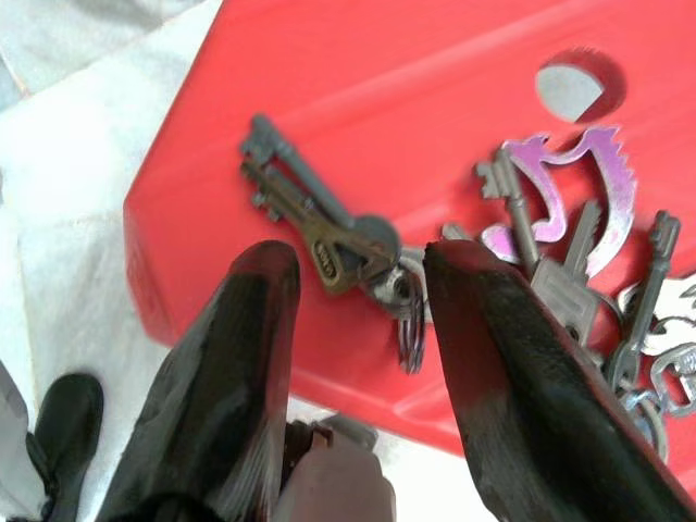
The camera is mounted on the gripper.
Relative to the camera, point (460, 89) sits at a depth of 145 millimeters.
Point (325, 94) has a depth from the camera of 146 millimeters.
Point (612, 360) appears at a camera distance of 126 millimeters.
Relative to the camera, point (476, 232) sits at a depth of 140 millimeters.
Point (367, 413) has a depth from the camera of 134 millimeters.
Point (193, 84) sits 147 millimeters from the camera.
